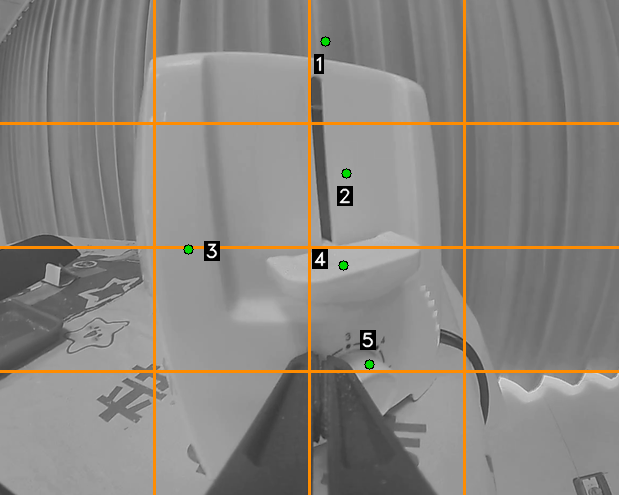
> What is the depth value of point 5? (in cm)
9.8 cm
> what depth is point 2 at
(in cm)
9.4 cm
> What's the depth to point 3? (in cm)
7.6 cm
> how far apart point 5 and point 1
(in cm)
97.7 cm
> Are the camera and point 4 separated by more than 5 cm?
yes
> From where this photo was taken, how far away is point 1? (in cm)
76.2 cm
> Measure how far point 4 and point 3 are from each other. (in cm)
4.4 cm
